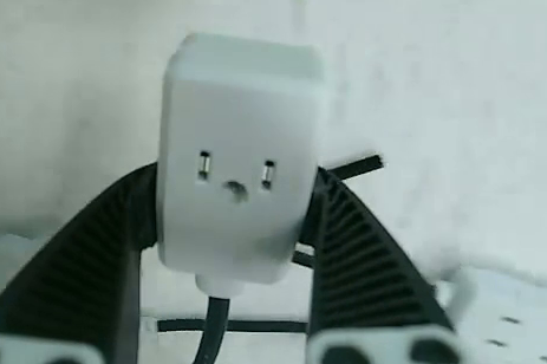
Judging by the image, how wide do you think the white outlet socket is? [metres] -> 0.034 m
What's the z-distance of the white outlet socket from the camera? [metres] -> 0.112 m
